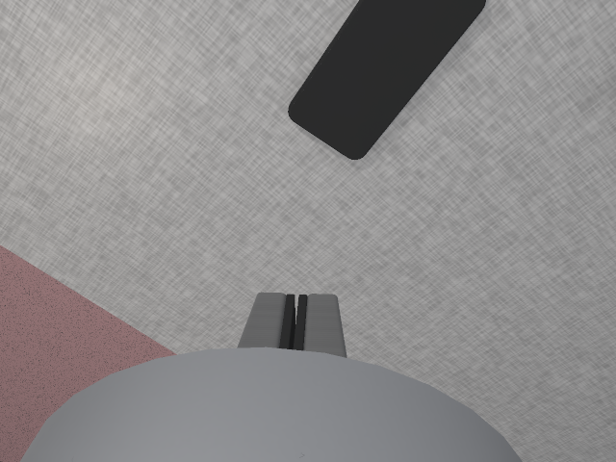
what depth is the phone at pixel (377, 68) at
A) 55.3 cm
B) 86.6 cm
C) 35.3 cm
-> C
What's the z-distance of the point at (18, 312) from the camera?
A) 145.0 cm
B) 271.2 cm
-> A
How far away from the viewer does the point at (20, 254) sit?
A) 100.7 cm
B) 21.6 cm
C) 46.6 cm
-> C
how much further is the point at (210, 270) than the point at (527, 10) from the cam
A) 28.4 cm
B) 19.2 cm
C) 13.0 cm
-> C
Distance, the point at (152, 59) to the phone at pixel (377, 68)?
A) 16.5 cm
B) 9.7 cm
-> A
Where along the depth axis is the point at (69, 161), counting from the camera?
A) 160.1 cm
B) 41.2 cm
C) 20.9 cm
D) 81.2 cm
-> B
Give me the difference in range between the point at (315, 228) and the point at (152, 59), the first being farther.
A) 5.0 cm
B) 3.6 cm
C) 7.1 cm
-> C
